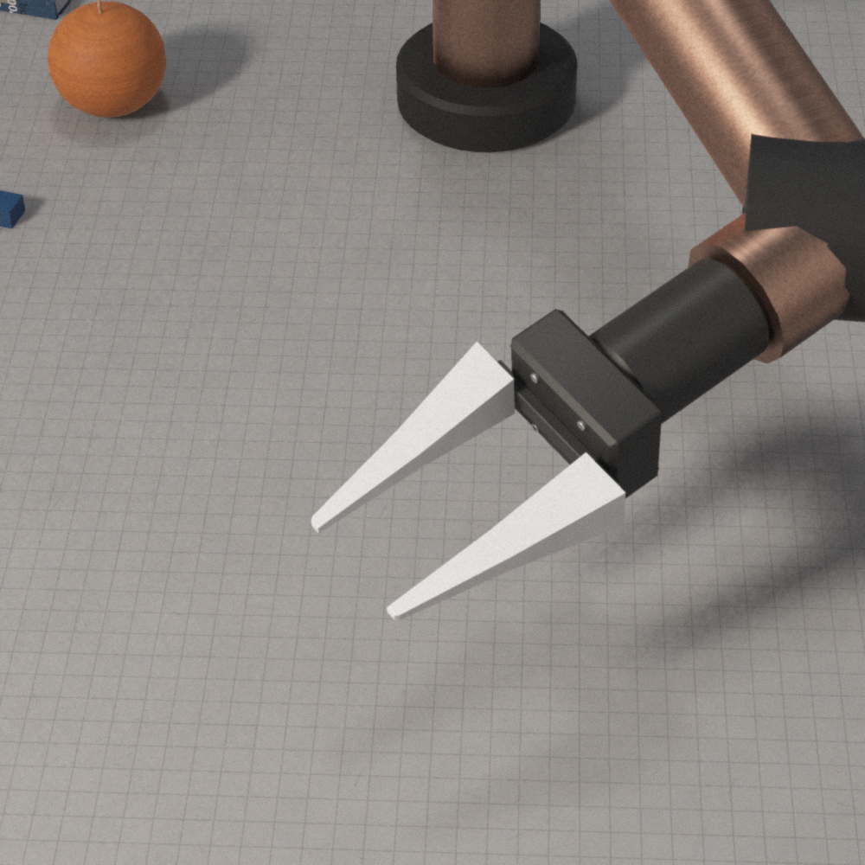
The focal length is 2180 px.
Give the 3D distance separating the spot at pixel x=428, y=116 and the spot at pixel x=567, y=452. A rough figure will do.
Approximately 43 centimeters
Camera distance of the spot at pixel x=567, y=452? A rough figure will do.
Approximately 101 centimeters
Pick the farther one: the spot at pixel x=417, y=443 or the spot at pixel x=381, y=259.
The spot at pixel x=381, y=259
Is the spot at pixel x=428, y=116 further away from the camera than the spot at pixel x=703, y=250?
Yes
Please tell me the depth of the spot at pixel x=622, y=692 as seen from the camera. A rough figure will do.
Approximately 106 centimeters
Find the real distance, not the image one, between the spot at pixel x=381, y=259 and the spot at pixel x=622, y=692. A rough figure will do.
Approximately 36 centimeters
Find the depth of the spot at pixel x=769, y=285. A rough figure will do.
Approximately 102 centimeters
